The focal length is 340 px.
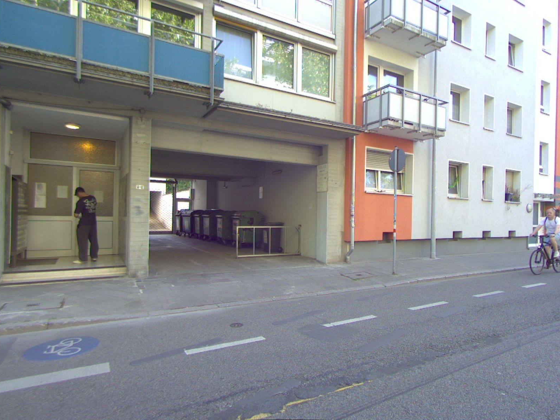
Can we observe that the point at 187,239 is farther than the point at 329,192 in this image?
Yes

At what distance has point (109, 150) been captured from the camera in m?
9.55

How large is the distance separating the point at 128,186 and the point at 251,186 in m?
7.76

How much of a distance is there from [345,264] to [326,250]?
0.68 m

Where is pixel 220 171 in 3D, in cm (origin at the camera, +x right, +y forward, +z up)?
(-238, 1387, 148)

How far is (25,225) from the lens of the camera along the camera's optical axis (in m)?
8.65

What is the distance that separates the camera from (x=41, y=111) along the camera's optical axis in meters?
7.21

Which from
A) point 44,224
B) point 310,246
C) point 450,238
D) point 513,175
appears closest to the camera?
point 44,224

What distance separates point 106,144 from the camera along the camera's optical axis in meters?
9.50

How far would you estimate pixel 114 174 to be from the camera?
31.5 ft

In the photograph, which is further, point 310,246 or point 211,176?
point 211,176

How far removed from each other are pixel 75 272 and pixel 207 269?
108 inches

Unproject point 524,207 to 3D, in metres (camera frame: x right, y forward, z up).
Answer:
(10.93, 15.10, 0.09)

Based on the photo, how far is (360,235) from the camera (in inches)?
411

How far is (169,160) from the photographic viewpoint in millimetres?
12940

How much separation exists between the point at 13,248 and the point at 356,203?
29.6 feet

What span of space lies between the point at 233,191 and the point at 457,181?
32.4ft

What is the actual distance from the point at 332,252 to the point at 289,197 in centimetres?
285

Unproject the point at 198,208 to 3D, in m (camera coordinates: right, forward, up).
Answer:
(-4.27, 18.30, 0.09)

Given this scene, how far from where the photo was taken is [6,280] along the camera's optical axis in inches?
264

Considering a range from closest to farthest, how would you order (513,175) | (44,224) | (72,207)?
(72,207), (44,224), (513,175)

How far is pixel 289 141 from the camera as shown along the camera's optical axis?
10.1 metres

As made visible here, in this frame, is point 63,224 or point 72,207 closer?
point 72,207
